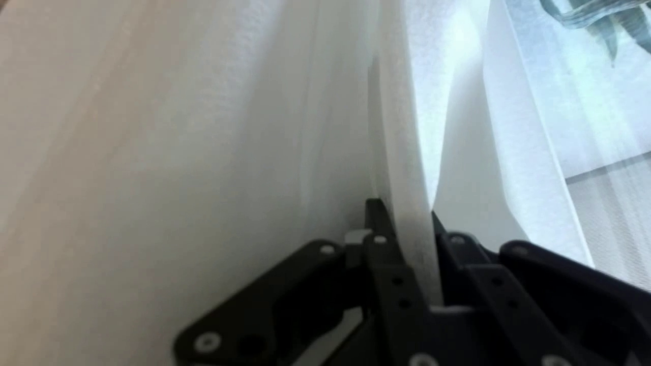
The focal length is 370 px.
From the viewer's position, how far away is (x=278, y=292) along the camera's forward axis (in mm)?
99

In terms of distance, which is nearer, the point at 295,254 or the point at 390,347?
the point at 390,347

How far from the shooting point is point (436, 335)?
0.077 m

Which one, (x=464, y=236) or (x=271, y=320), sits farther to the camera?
(x=464, y=236)

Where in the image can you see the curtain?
(203,132)

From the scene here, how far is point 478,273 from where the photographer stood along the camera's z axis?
0.331 ft

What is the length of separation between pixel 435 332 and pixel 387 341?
0.034 feet

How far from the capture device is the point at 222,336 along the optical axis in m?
0.084

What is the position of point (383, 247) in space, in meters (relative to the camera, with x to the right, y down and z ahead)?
(0.018, 0.021, 0.123)

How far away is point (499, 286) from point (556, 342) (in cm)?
2.2

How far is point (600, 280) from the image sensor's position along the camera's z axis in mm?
105

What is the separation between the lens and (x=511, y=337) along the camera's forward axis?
0.077m

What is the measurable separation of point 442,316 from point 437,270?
3.9 centimetres

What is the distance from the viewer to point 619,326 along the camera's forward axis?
3.74 inches

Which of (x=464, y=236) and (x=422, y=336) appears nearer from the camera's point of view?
(x=422, y=336)

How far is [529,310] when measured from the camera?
87 millimetres

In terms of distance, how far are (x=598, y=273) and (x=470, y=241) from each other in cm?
3.6

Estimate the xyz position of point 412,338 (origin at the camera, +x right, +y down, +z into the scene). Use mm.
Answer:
(17, 31, 75)
